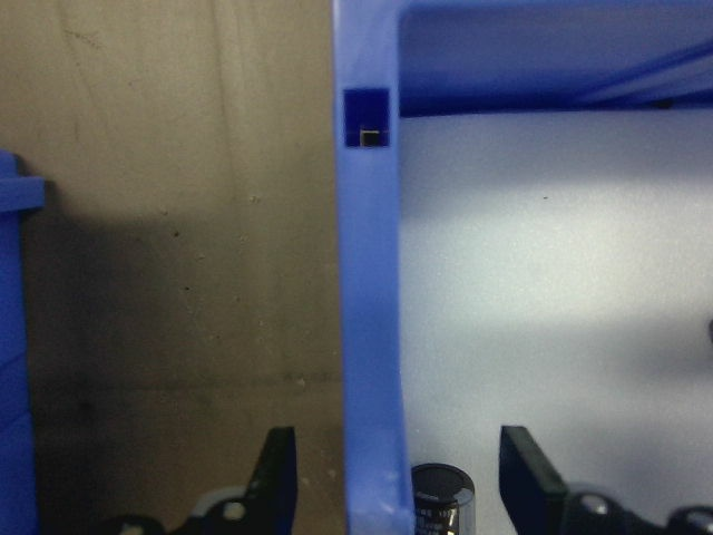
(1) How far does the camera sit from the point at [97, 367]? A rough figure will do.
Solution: Roughly 25 centimetres from the viewpoint.
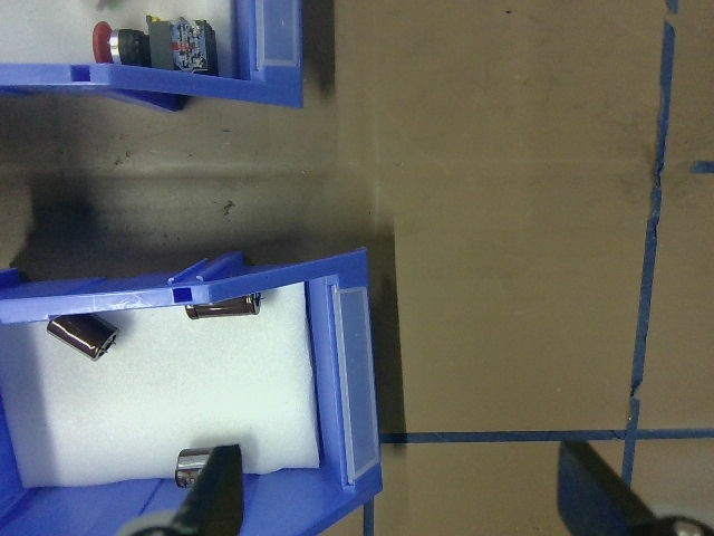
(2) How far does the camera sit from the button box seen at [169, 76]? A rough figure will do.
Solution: Roughly 29 centimetres from the viewpoint.
